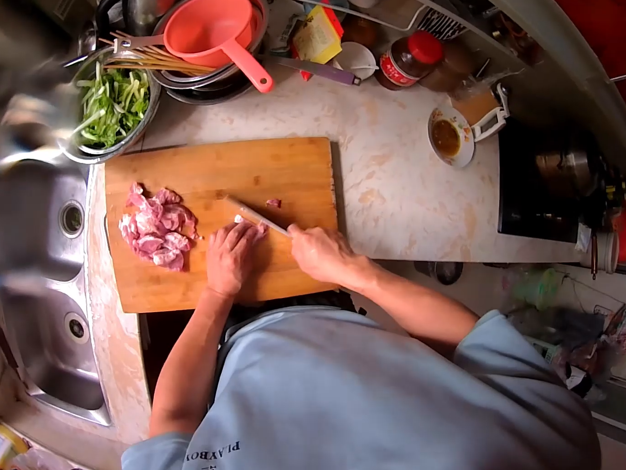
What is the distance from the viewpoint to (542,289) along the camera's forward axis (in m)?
1.017

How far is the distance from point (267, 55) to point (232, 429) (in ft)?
2.195

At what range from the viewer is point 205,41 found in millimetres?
419

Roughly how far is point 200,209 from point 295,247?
0.633ft

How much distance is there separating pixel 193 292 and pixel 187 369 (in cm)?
17.9

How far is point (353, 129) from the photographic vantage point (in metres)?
0.584

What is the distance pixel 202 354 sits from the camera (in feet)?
1.220

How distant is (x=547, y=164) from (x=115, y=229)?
39.12 inches

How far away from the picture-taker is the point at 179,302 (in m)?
0.482

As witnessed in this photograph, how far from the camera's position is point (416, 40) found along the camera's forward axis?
0.427 meters

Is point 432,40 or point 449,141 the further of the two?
point 449,141

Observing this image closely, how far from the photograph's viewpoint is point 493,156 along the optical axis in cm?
63.8

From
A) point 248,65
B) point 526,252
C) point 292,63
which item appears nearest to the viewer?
point 248,65

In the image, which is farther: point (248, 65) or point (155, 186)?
point (155, 186)

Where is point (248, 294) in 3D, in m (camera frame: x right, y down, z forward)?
(-0.120, 0.111, 0.508)

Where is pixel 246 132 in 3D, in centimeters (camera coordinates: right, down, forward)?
(-13.3, -20.1, 51.7)

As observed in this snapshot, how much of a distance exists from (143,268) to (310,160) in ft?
1.267

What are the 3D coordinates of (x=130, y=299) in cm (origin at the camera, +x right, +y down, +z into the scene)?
(-37.1, 13.4, 47.3)

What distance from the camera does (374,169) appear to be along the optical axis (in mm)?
583

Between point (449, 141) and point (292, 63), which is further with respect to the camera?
point (449, 141)

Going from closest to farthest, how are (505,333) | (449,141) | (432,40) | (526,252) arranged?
1. (505,333)
2. (432,40)
3. (449,141)
4. (526,252)

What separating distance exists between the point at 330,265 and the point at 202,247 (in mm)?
242

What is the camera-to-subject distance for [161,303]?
48.3 centimetres
